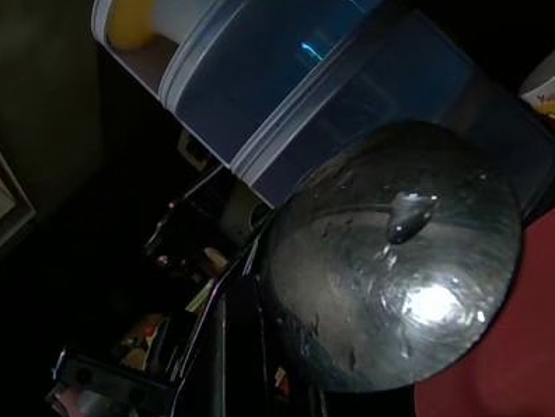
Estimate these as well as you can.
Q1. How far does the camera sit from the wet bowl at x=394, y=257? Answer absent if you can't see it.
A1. Relative to the camera, the wet bowl at x=394, y=257 sits at a depth of 0.087 meters.

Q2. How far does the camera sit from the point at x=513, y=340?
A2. The distance from the camera to the point at x=513, y=340 is 0.363 meters.

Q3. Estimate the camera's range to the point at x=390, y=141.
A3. The point at x=390, y=141 sits 0.103 meters from the camera.

